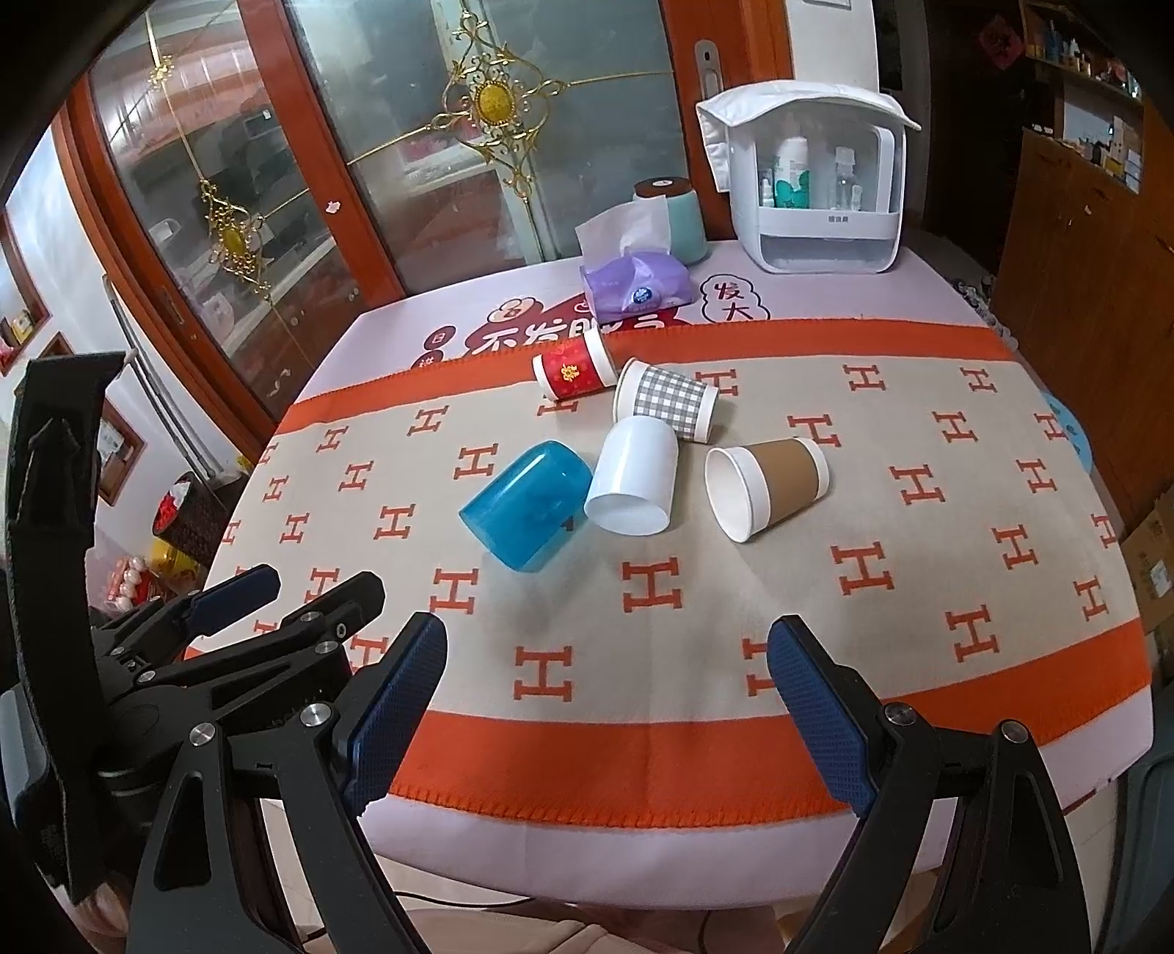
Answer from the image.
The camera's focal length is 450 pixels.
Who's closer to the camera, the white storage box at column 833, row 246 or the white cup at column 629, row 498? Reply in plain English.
The white cup, it seems.
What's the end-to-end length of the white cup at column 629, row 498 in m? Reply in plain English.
around 0.104 m
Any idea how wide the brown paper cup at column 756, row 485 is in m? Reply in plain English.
Around 0.062 m, I'd say.
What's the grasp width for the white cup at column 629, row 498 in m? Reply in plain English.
I'd say 0.065 m.
